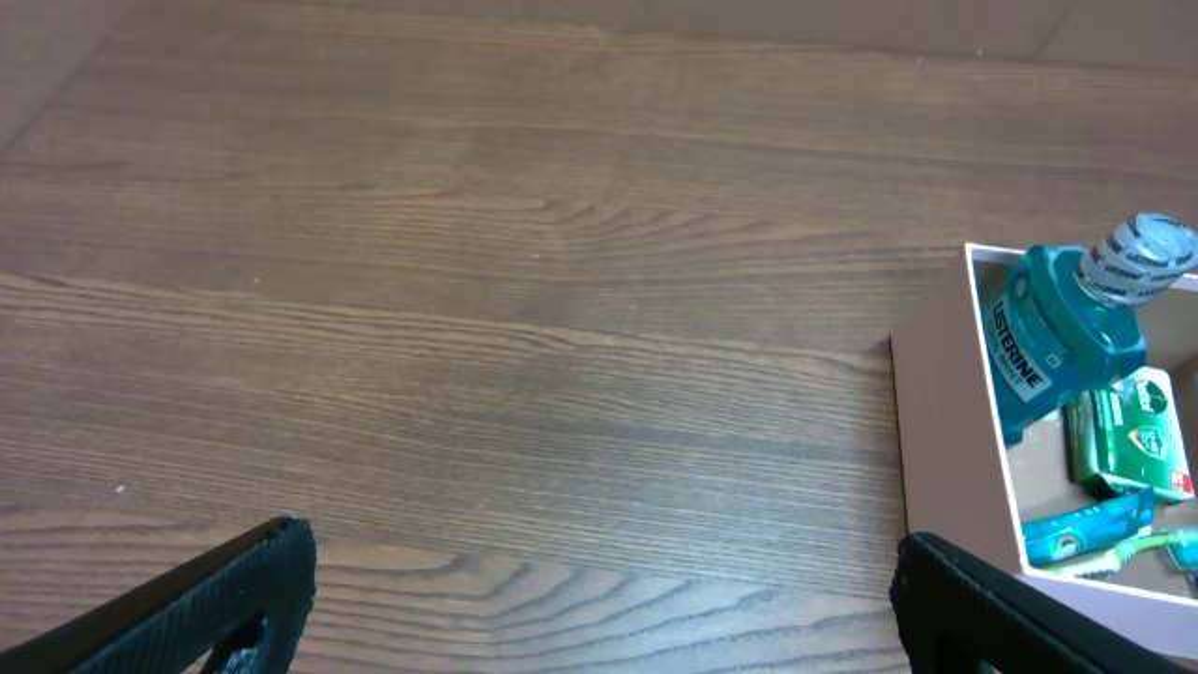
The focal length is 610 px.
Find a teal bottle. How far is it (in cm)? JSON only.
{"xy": [1067, 345], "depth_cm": 29.2}
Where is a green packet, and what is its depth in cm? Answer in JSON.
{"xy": [1125, 431], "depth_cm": 36.7}
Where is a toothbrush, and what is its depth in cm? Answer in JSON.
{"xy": [1099, 564], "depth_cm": 34.7}
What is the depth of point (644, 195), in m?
0.50
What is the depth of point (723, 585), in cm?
34.6
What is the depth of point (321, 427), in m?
0.39
